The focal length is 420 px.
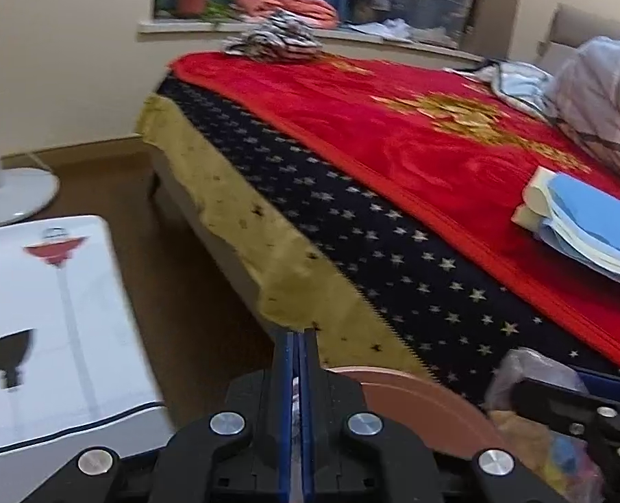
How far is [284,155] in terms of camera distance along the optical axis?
52.7 centimetres

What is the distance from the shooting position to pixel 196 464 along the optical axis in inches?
2.53

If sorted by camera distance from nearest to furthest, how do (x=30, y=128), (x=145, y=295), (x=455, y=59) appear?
(x=145, y=295)
(x=30, y=128)
(x=455, y=59)

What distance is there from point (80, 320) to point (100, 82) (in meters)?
1.23

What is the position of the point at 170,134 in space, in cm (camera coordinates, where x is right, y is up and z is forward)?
(-32.5, 27.2, 92.1)

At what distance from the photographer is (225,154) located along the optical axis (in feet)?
2.21

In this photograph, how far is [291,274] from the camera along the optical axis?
1.718ft

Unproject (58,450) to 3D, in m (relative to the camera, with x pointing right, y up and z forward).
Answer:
(-0.182, -0.148, 0.244)

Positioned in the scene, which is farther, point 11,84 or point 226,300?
point 11,84

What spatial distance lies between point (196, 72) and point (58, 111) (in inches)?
29.76

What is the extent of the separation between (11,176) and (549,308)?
1.43 metres

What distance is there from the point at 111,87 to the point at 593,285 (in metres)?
1.50

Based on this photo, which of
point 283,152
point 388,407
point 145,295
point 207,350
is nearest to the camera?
point 388,407

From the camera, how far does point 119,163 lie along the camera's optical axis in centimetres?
142.9

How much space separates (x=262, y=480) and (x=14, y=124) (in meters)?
1.54

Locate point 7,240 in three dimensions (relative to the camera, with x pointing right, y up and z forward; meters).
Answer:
(-0.362, 0.010, 0.412)

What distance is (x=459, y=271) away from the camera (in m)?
0.34

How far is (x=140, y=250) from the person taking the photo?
1.05 meters

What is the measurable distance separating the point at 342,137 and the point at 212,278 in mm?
610

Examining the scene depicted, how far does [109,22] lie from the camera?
1157 millimetres

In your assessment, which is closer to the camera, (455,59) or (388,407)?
(388,407)

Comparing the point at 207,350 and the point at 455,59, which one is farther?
the point at 455,59

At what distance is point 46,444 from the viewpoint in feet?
0.80
